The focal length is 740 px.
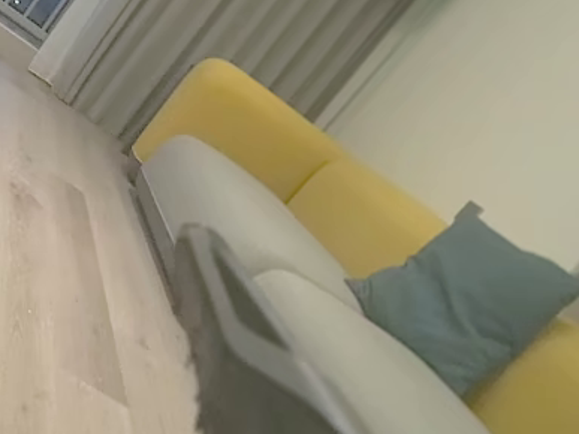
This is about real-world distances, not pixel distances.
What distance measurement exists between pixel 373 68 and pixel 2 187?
8.452 feet

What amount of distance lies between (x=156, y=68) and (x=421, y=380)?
2.44 metres

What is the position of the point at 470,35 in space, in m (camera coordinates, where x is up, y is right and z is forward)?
(0.827, 0.784, 3.657)

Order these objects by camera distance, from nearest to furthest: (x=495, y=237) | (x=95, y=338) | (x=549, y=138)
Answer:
1. (x=95, y=338)
2. (x=495, y=237)
3. (x=549, y=138)

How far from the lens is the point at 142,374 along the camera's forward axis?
163.2cm

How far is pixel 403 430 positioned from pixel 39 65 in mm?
2808

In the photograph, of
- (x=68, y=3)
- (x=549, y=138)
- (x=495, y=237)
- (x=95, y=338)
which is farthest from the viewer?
(x=68, y=3)

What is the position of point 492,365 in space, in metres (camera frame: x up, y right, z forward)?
(-0.350, 0.459, 2.005)

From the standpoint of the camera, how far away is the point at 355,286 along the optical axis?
2252 millimetres

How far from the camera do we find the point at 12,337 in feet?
4.37

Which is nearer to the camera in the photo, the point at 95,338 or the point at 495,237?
the point at 95,338

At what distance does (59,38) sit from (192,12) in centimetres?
68.9

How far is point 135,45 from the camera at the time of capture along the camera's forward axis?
364.7cm

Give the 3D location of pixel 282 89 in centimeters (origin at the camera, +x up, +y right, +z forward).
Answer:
(67.9, -4.3, 404.2)

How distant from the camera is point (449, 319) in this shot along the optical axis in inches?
81.38

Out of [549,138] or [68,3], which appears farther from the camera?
[68,3]

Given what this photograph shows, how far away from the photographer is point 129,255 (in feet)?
7.35

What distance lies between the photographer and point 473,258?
2.18 metres

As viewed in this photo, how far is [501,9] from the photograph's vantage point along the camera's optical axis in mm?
3609

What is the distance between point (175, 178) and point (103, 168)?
487 millimetres

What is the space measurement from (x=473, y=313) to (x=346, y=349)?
562 millimetres

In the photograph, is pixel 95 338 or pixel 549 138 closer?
pixel 95 338

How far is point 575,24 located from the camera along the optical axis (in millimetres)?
3218
